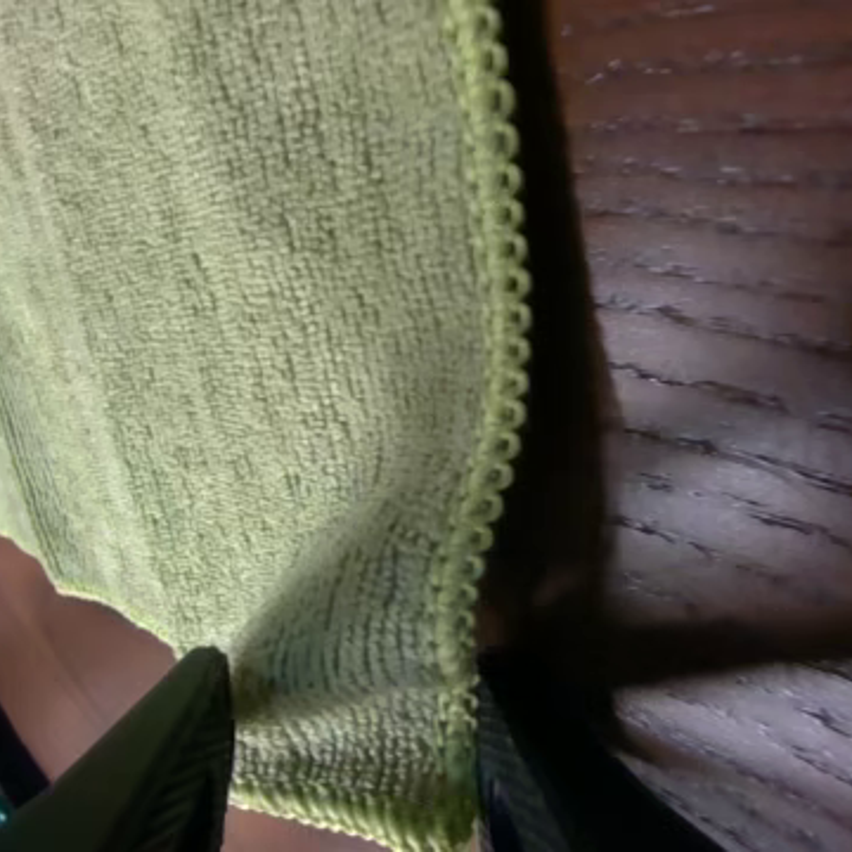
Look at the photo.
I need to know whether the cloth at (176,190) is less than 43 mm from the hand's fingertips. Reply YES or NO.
NO
